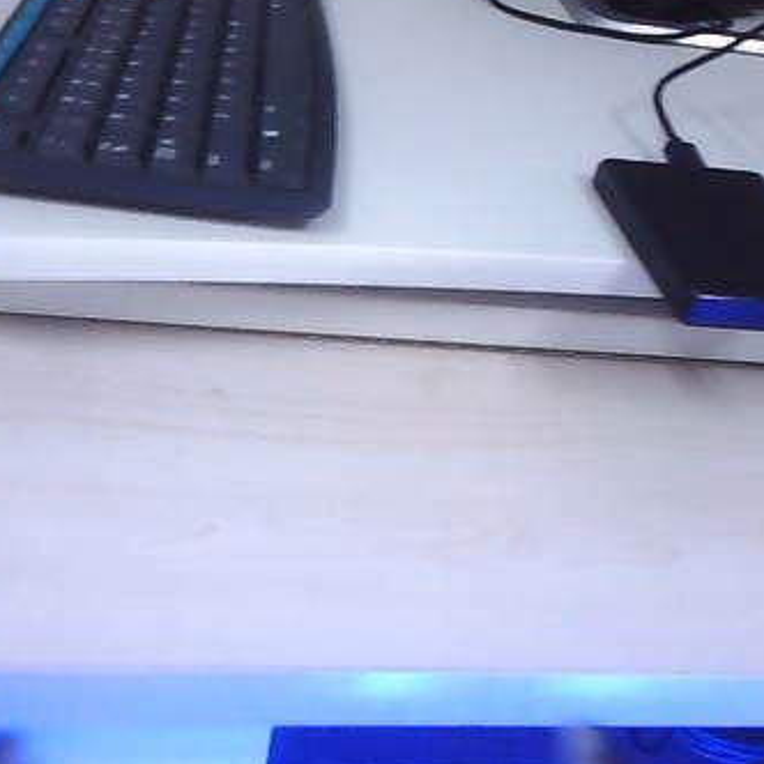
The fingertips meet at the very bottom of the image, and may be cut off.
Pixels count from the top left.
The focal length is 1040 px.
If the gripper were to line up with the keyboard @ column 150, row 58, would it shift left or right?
left
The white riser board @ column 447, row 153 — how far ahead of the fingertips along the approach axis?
approximately 411 millimetres
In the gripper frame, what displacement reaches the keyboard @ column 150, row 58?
left 109 millimetres; down 43 millimetres; forward 422 millimetres
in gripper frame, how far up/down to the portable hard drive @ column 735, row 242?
down 96 millimetres
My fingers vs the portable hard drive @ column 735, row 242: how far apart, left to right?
right 145 millimetres
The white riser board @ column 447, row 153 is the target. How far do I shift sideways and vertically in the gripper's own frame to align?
right 29 millimetres; down 84 millimetres
